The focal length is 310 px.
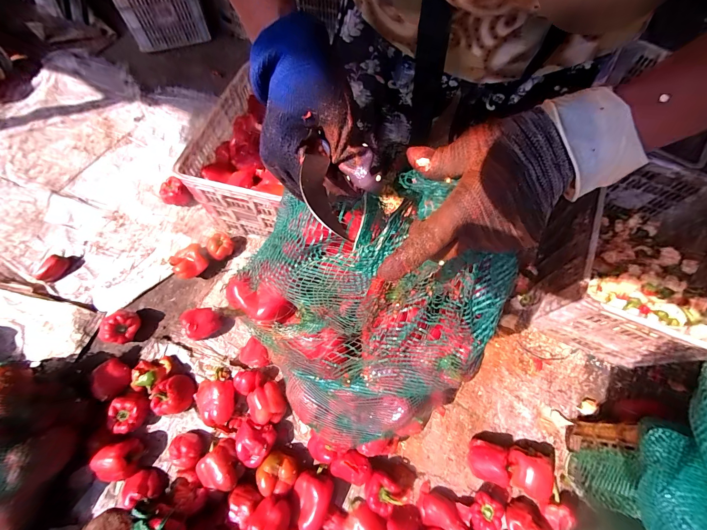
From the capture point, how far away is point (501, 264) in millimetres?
273

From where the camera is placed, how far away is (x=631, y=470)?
605 mm

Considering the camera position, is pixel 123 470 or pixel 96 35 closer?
pixel 123 470

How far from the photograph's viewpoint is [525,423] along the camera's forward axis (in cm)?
88.2

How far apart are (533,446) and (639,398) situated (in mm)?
348

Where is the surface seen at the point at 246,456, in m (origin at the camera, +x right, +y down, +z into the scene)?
(-0.265, 0.476, 0.769)

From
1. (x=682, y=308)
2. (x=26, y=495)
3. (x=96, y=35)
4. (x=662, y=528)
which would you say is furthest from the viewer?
(x=96, y=35)

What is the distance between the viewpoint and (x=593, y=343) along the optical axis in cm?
90.4

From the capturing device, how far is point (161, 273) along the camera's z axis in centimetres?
104.4

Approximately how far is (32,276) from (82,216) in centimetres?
25.0

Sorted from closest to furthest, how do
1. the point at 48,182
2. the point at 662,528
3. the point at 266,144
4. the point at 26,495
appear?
the point at 266,144 → the point at 662,528 → the point at 26,495 → the point at 48,182

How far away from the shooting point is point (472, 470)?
2.675 feet

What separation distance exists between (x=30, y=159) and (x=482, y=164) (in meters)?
1.780

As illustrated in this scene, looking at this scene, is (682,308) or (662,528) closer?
(662,528)

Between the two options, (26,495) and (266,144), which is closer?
(266,144)

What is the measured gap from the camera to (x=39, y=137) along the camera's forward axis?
50.93 inches

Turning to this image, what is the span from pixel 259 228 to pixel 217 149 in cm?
27.9

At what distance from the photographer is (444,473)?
829mm

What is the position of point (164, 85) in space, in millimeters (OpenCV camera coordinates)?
(-865, -821, 1419)

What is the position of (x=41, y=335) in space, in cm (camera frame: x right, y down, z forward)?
(-94.9, 21.4, 94.2)

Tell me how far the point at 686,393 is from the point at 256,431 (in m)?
1.210

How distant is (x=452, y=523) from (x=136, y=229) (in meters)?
1.310

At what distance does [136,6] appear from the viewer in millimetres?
1353
